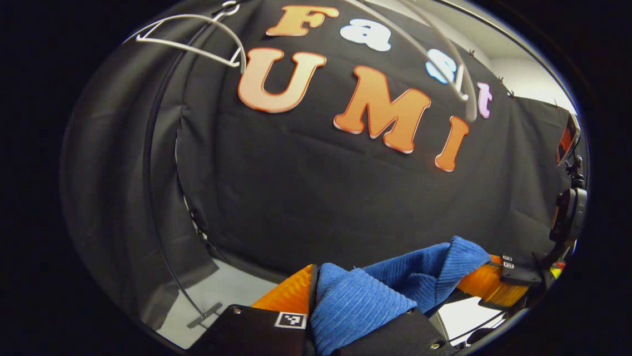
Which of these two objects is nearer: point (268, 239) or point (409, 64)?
point (409, 64)

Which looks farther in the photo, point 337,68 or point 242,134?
point 242,134

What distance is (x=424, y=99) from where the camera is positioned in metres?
0.573

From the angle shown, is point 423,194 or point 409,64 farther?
point 423,194

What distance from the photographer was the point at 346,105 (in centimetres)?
60.8

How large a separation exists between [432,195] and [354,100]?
23.69 inches

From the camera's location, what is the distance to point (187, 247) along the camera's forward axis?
0.711 m

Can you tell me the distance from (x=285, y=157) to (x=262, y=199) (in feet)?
0.807

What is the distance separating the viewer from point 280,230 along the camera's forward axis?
2.689 feet

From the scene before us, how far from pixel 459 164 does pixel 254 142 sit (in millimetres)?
939

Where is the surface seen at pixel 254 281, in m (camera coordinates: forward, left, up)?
(0.897, 0.397, -0.734)

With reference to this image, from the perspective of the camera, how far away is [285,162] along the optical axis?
2.310 ft

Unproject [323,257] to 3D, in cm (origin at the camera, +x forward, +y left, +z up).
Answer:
(86.5, -3.5, -48.1)

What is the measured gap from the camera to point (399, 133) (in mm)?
628

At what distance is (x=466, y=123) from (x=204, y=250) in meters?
1.610

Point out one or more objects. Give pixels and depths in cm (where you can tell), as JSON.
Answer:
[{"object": "black cloth wall", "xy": [330, 200], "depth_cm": 75.0}, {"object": "blue ribbed garment", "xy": [382, 292]}]

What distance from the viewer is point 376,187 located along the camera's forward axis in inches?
28.23

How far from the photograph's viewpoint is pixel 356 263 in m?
0.878
